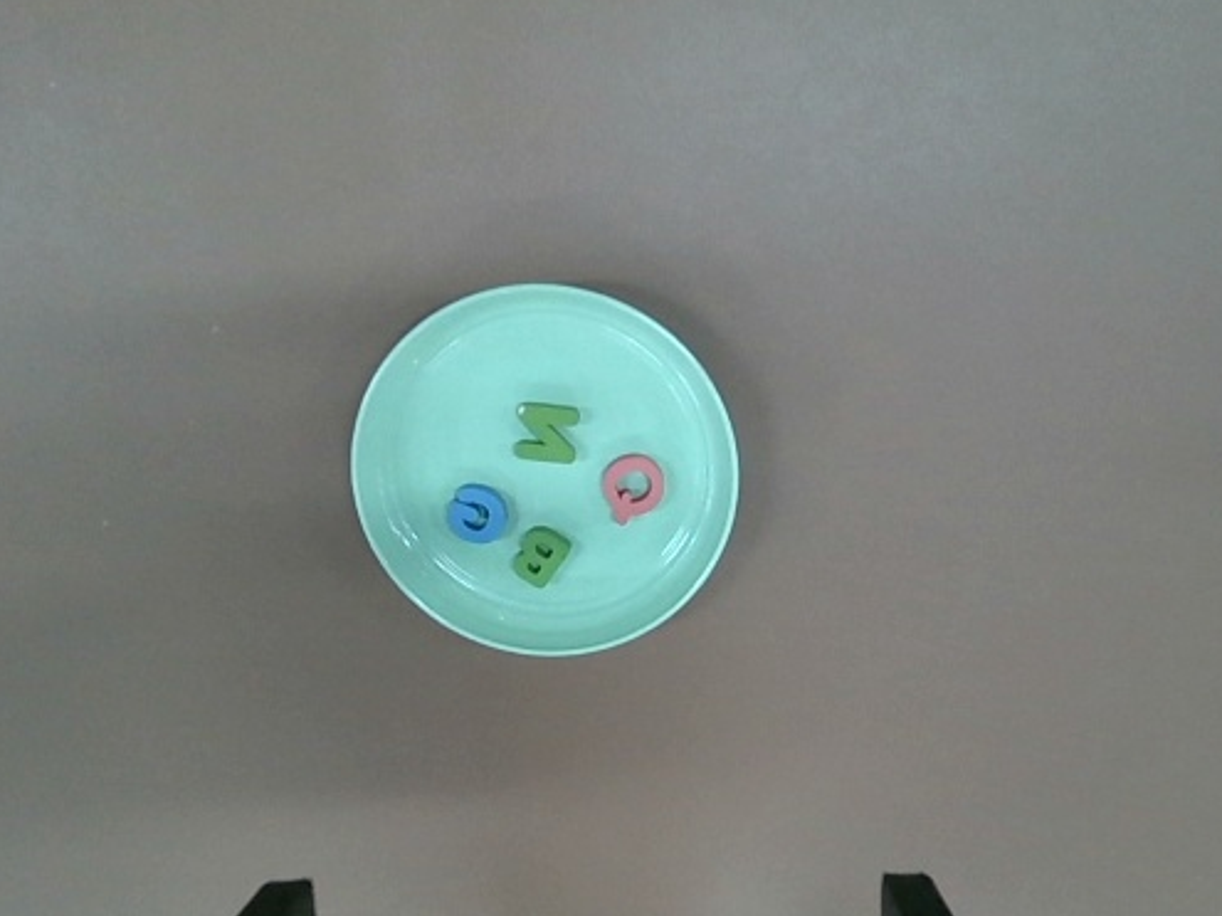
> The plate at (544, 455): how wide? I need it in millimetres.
198
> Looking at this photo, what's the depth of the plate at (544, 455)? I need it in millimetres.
505
